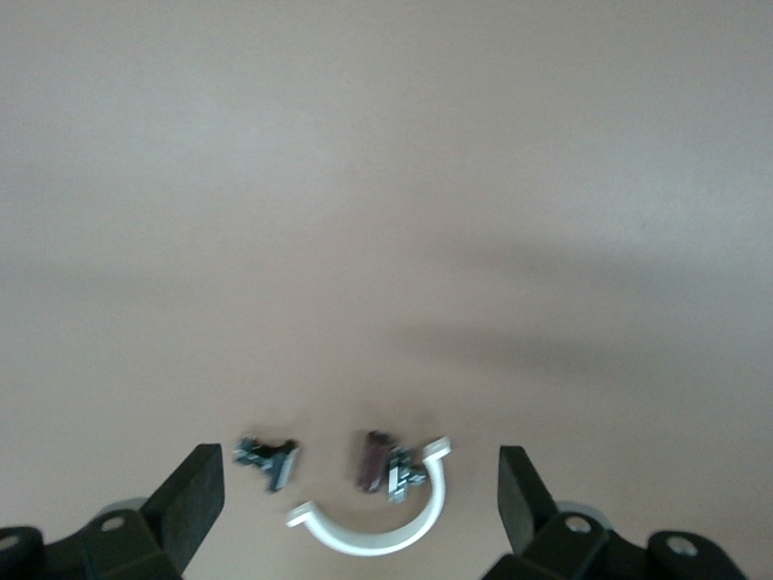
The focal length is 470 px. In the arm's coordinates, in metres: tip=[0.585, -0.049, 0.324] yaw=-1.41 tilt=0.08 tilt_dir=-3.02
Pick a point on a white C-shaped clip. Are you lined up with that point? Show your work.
White C-shaped clip: at (373, 541)
Spot straight below the gripper: (381, 300)
Gap right in the picture: about -0.015 m
Gap up in the picture: about -0.283 m
Picture right, in the arm's axes = (cos(yaw), sin(yaw)) = (cos(-1.41), sin(-1.41)) = (0.160, -0.987)
Picture up, in the arm's axes = (-sin(yaw), cos(yaw)) = (0.987, 0.160)
Move = gap right * picture right + gap up * picture up = -0.015 * (0.160, -0.987) + (-0.283) * (0.987, 0.160) = (-0.282, -0.030) m
New position = tip + move = (0.585, -0.049) + (-0.282, -0.030) = (0.303, -0.079) m
Length of the move = sqrt((-0.282)^2 + (-0.030)^2) = 0.284 m
Lined up (within 0.02 m)? 0.284 >= 0.02, so no
